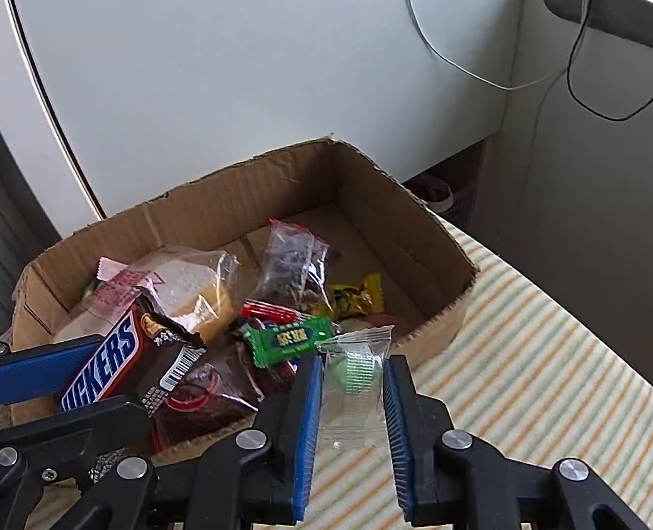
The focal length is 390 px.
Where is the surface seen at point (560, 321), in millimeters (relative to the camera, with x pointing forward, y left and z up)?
(225, -156, -38)

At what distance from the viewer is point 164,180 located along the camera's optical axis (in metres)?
0.312

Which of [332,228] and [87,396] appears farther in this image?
[332,228]

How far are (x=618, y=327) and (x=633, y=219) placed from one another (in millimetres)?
215

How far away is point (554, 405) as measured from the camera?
0.620ft

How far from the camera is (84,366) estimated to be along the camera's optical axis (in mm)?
112

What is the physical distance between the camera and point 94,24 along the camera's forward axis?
194mm

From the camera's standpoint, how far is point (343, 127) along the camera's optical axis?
40.6cm

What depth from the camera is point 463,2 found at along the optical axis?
380 mm

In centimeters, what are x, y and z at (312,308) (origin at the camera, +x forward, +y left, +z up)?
(22.2, 0.8, -2.5)

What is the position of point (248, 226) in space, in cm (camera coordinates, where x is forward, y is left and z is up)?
(29.4, 6.0, 2.9)

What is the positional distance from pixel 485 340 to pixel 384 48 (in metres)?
0.317

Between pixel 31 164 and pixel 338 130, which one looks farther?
pixel 338 130

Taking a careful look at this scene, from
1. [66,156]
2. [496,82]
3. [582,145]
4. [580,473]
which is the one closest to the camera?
[580,473]

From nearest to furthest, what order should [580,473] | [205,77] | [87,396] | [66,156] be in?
[580,473], [87,396], [66,156], [205,77]

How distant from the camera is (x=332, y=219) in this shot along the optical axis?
0.299 metres

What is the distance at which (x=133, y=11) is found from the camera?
0.678 feet

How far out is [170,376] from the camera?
114 millimetres

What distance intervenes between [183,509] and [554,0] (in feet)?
2.076

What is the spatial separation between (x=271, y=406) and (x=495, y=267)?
0.214 m

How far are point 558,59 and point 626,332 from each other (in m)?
0.478

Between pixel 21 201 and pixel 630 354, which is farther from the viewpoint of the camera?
pixel 630 354

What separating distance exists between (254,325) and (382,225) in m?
0.109
